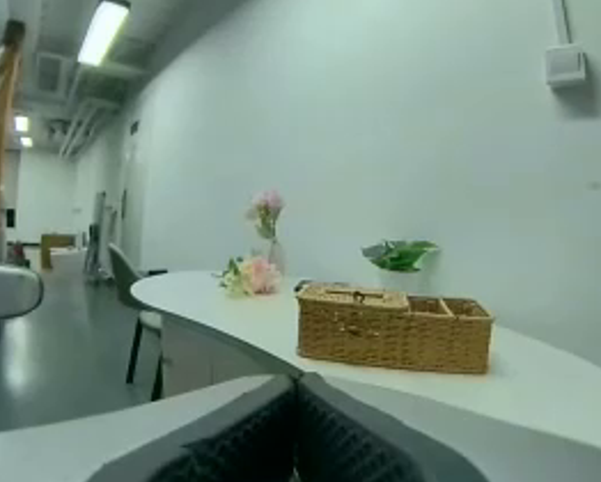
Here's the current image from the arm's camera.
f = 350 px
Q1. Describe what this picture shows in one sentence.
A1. A gripper points toward a curved white counter holding a woven basket, a green leafy plant and some pink flowers, in a room with white walls.

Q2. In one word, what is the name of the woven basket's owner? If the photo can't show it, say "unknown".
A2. Unknown

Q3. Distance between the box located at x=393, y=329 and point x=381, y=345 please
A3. About 3.2 cm.

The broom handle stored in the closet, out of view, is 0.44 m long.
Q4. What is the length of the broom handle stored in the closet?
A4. 0.44 m

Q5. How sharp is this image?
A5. The image is somewhat soft and blurry, without much fine detail.

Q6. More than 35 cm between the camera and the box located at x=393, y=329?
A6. Yes.

